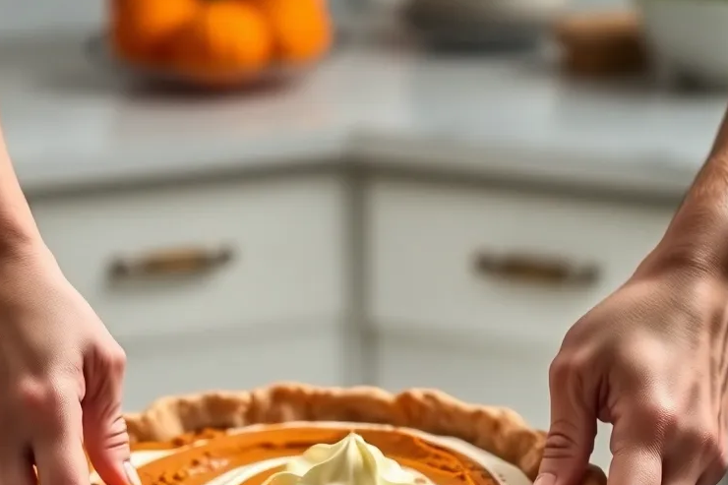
### How much distance separates the camera from the orange fruit at (223, 40)? Measure in centimeters.
187

### Need the camera-distance difference: the spot at pixel (483, 148) minus the pie crust at (328, 409). Measure in centimeters.
56

### How far are the orange fruit at (223, 40) and the spot at pixel (59, 367) from each other? Measure in centimeters.
91

### For the spot at pixel (280, 178) and the spot at pixel (59, 367), how much farther from the camera is the first? Measure in centimeters.
78

### How far is the spot at pixel (519, 222) from me, looking through this camera? Measure in centimeters.
175

### Estimate the distance that separates the pie crust at (328, 409) and the spot at pixel (483, 148). Measure in centimeters.
60

